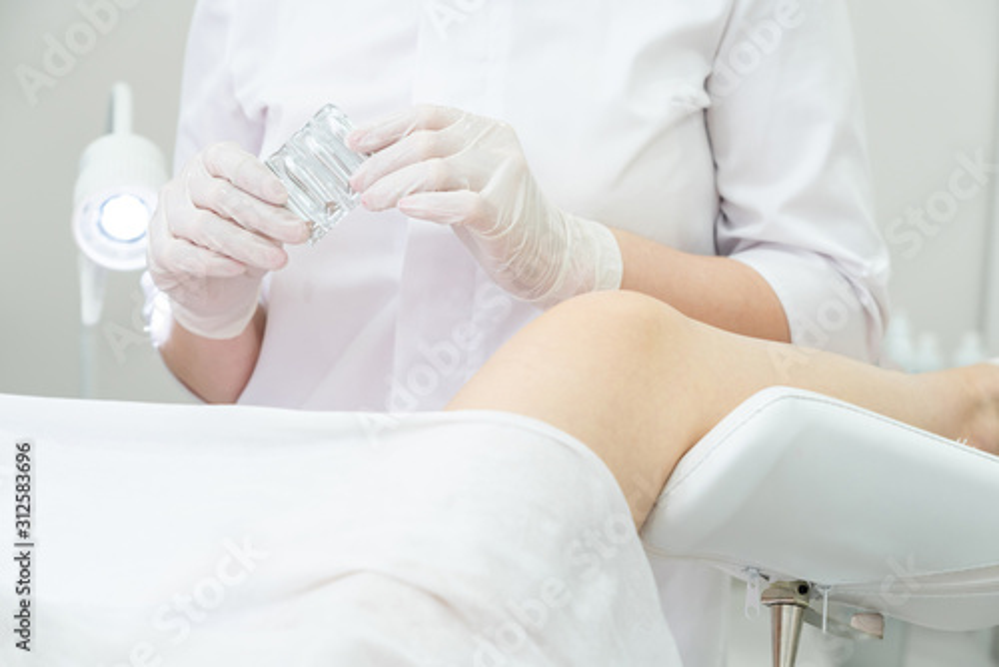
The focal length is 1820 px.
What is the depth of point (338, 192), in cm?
115.4
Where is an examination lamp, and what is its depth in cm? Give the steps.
Location: (114, 202)
Edge pixels: (94, 324), (126, 84)
Apparent span = √((126 − 94)² + (324 − 84)²) = 242 px
Physical span ≈ 18.1 cm
Distance = focal length × physical span / apparent span = 1820 × 18.1 / 242 = 136.1 cm
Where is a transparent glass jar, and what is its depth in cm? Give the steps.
Location: (318, 170)
Edge pixels: (314, 242), (324, 106)
Apparent span = √((324 − 314)² + (242 − 106)²) = 136 px
Physical span ≈ 8.6 cm
Distance = focal length × physical span / apparent span = 1820 × 8.6 / 136 = 115.1 cm
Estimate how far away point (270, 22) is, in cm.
134.9
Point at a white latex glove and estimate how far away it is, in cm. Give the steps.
Location: (484, 202)
Edge pixels: (366, 126), (618, 288)
Apparent span = √((618 − 366)² + (288 − 126)²) = 300 px
Physical span ≈ 18.7 cm
Distance = focal length × physical span / apparent span = 1820 × 18.7 / 300 = 113.4 cm
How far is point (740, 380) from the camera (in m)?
1.02
